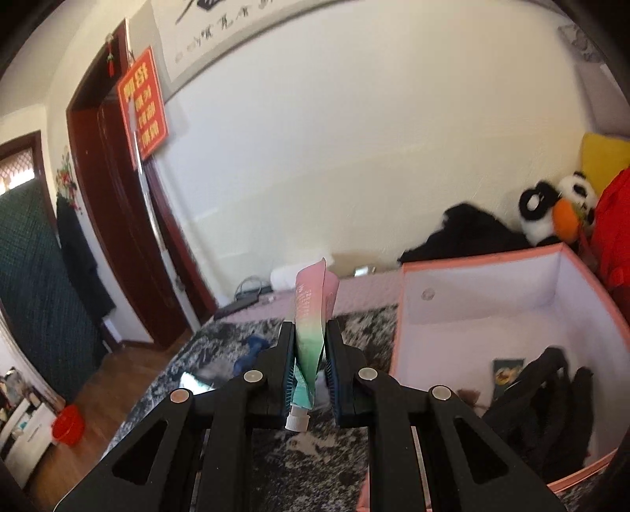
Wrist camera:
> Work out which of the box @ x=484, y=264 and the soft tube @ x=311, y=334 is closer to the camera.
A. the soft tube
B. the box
A. the soft tube
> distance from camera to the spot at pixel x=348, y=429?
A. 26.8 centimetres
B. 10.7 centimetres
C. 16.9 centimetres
A. 26.8 centimetres
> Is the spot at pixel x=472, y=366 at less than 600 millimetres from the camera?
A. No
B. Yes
B. Yes
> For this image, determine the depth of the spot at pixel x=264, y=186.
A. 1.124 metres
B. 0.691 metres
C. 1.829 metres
B. 0.691 metres
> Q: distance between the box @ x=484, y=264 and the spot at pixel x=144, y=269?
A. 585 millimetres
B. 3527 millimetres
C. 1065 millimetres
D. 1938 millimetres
D. 1938 millimetres
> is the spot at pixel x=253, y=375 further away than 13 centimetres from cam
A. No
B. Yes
A. No
